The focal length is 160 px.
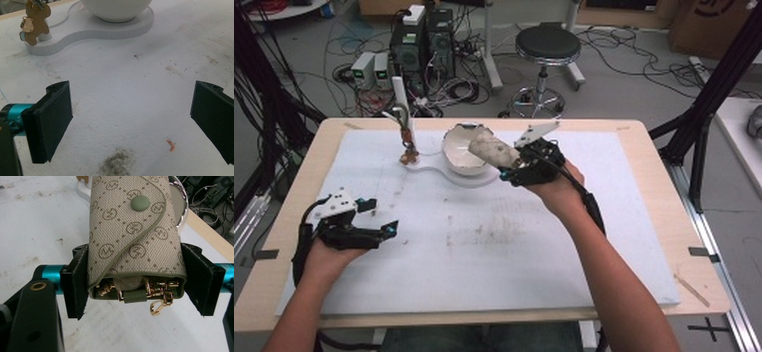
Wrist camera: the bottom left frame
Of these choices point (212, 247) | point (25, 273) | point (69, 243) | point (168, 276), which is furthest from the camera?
point (212, 247)

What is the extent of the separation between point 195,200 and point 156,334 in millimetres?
1527

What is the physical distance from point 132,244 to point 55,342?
6.3cm

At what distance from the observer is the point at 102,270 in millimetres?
90

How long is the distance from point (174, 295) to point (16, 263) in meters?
0.230

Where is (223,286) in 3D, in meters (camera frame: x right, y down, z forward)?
(0.055, 0.012, 0.080)

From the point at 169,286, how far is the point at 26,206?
0.992 ft

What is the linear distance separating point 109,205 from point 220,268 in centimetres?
7.5

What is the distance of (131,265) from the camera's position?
3.49 inches

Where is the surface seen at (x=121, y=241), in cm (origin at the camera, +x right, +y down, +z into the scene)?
(0.3, -1.3, 9.4)

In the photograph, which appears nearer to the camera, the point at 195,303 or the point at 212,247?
the point at 195,303

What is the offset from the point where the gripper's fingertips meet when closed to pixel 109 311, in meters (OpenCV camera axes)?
(-0.022, 0.059, 0.110)

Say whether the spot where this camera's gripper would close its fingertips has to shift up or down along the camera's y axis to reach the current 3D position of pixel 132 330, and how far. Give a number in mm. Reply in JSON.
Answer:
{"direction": "down", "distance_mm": 84}

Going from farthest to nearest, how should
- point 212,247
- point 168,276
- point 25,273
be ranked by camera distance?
point 212,247 → point 25,273 → point 168,276

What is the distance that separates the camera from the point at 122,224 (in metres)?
0.098

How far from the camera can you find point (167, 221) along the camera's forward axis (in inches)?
3.87

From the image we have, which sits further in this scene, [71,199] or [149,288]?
[71,199]

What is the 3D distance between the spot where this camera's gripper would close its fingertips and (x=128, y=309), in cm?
13.0

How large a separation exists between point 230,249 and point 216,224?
1.222 metres

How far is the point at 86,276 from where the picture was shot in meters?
0.097

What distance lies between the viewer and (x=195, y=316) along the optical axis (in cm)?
23.9

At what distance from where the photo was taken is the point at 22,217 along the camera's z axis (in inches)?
11.00

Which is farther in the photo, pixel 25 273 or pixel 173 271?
pixel 25 273

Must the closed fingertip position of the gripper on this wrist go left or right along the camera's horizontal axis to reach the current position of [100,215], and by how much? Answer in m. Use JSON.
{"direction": "left", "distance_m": 0.023}

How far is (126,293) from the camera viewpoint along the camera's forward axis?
3.80 inches

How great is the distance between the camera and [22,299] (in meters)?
0.064

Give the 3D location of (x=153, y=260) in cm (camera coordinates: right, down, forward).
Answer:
(2.0, -0.2, 8.9)
